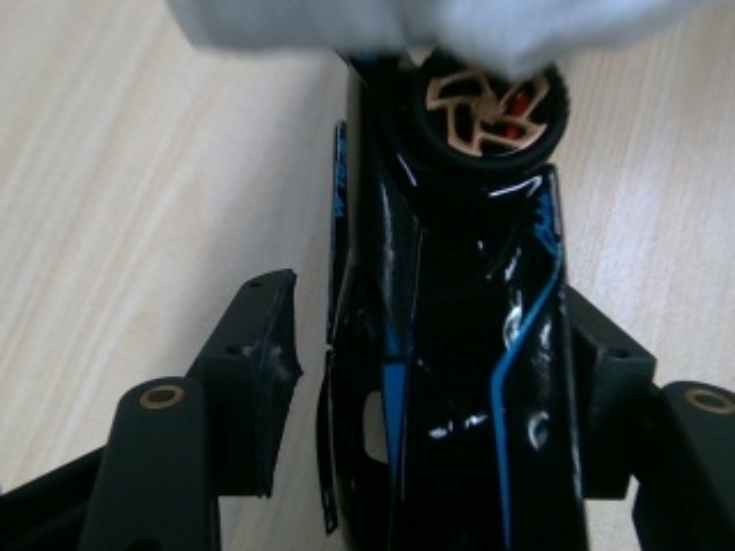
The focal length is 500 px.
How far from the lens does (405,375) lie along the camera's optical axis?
0.07 meters

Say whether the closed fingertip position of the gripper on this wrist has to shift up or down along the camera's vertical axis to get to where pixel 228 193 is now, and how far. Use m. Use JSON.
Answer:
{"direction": "up", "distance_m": 0.031}

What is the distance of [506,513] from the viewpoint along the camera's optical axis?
0.07 meters

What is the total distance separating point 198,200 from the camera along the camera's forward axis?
140mm

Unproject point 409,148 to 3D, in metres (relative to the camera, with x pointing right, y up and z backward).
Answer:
(0.006, 0.018, -0.072)

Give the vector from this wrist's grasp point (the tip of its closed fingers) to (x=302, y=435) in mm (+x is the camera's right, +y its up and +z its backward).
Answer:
(-23, -31, -7)

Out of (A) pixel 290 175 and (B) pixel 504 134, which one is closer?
(B) pixel 504 134

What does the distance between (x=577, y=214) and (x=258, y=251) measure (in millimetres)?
85

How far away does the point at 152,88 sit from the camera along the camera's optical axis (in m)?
0.15

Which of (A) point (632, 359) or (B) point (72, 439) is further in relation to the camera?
(B) point (72, 439)

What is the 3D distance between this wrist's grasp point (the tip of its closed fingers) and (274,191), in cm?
5.2

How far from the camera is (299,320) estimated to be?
0.13m

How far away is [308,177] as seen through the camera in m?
0.14

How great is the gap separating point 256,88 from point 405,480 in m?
0.12

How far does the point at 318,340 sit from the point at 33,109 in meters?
0.12

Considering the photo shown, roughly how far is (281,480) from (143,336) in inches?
2.11

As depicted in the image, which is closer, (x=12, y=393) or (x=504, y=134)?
(x=504, y=134)

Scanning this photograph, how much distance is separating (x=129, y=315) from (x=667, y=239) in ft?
0.47

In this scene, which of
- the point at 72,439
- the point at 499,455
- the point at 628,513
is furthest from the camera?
the point at 72,439

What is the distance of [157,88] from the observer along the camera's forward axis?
149mm

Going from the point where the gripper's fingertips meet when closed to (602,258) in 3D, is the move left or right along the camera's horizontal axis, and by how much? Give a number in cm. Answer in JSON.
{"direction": "right", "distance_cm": 5.2}

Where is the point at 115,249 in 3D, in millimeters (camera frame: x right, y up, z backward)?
(-72, 8, -140)

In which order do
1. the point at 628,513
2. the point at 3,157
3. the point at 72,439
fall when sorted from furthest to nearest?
1. the point at 3,157
2. the point at 72,439
3. the point at 628,513

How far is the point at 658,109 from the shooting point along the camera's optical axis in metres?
0.13

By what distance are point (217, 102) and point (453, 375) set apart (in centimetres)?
11.6

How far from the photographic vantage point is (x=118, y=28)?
156 mm

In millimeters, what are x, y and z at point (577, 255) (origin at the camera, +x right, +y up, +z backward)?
(53, 5, -127)
